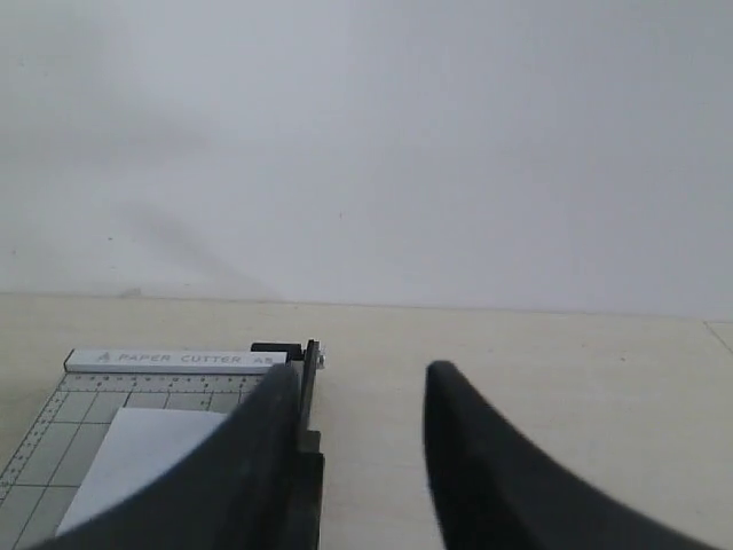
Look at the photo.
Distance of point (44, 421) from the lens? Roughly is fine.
roughly 15 inches

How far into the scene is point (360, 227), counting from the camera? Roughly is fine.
roughly 22 inches

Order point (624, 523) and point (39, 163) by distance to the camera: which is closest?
point (624, 523)

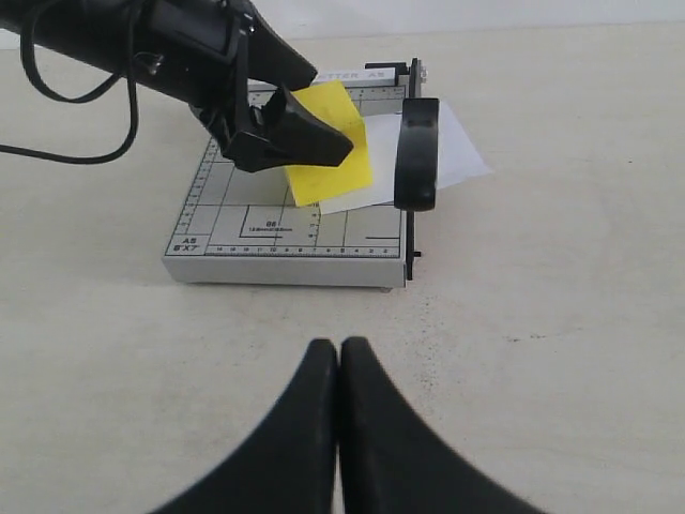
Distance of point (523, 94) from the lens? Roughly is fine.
roughly 21 inches

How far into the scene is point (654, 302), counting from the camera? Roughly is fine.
roughly 14 inches

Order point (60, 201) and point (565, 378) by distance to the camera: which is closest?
point (565, 378)

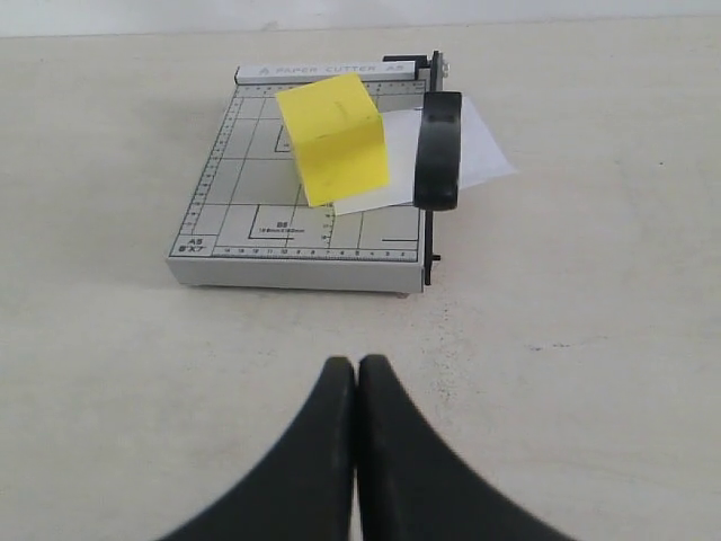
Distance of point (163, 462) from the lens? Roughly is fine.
roughly 13 inches

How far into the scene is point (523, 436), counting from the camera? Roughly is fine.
roughly 13 inches

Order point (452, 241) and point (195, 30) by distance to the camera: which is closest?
point (452, 241)

